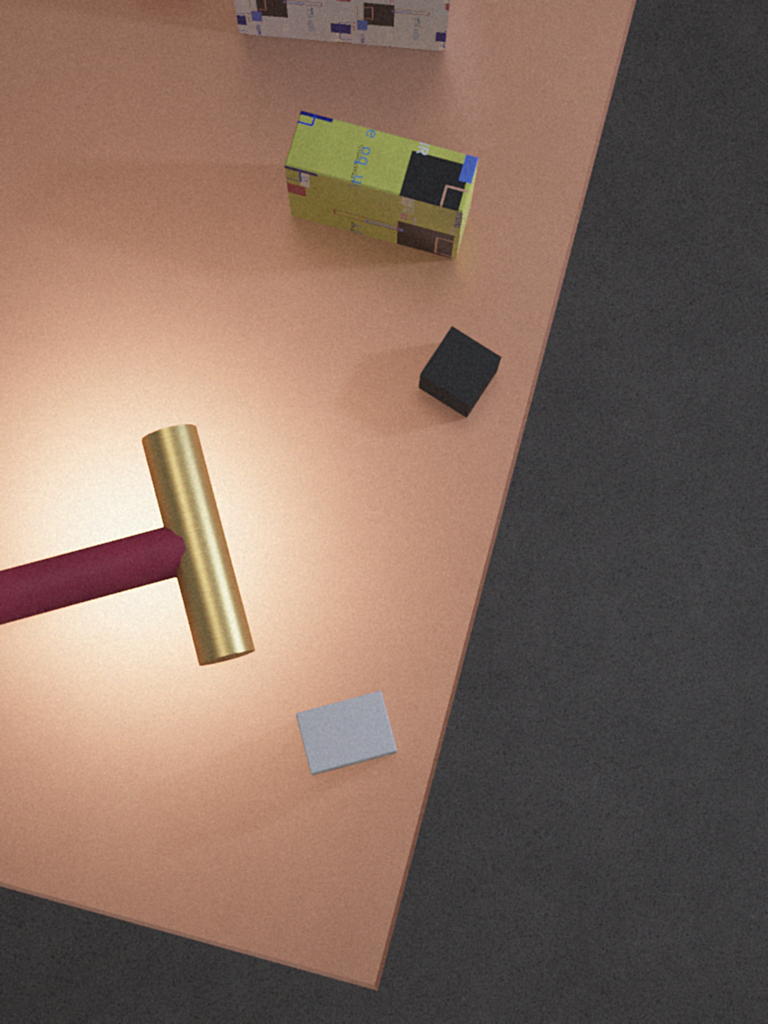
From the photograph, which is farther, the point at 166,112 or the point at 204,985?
the point at 204,985

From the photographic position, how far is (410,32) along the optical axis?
2.768 feet

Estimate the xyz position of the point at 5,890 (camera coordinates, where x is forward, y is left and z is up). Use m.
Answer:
(1.661, 0.364, -0.364)

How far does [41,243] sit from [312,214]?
13.4 centimetres

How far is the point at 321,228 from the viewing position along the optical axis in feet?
2.78

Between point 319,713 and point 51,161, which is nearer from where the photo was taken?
point 319,713

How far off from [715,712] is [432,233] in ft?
3.24

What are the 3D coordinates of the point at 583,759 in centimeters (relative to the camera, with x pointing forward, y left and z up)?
(168.6, -19.5, -24.2)

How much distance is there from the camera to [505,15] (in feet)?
2.84

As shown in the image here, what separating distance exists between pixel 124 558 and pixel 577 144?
0.30 metres

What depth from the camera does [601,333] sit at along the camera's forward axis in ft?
5.76

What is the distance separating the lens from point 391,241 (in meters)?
0.84

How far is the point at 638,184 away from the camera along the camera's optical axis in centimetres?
178.4

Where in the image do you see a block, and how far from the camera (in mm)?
(346,733), 766 mm

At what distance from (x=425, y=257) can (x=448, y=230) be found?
0.04 m

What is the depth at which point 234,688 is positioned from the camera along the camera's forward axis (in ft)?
2.65

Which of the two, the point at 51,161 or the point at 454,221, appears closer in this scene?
the point at 454,221

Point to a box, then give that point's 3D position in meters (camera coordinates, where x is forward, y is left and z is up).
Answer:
(379, 184), at (0.777, 0.002, 0.147)

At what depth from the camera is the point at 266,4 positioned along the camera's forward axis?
2.714 feet
